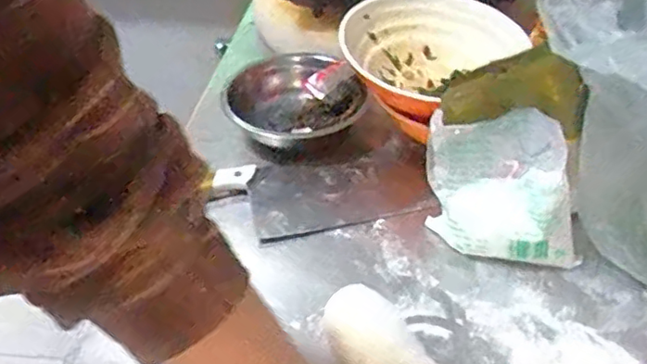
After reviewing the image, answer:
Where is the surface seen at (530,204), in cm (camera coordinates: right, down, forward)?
(16.7, 1.8, 49.2)

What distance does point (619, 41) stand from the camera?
1.369 ft

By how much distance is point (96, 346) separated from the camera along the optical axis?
0.460 meters

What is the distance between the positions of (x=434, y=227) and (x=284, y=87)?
0.848 feet

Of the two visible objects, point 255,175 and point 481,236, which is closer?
point 481,236

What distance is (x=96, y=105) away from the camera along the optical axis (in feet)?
0.800

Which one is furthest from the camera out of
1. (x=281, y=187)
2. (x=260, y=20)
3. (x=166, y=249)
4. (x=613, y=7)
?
(x=260, y=20)

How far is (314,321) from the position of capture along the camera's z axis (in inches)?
19.44

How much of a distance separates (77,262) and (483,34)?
1.648 ft

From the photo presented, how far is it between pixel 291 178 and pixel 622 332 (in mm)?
328

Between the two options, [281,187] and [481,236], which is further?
[281,187]

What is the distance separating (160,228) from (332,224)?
1.030 feet

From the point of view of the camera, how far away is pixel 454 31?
2.115 feet

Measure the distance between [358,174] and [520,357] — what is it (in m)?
0.246

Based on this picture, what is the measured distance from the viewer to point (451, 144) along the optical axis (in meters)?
0.507

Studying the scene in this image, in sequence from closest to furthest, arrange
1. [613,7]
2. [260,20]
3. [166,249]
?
[166,249]
[613,7]
[260,20]

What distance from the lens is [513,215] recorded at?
499 millimetres

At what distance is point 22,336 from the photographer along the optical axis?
0.459 meters

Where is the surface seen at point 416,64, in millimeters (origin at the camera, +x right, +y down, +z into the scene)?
(101, -128, 662)

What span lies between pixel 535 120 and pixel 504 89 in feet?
0.115

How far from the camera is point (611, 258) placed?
0.515 metres

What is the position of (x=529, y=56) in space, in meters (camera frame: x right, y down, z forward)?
(0.159, -0.097, 0.470)

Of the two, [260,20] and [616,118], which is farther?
[260,20]
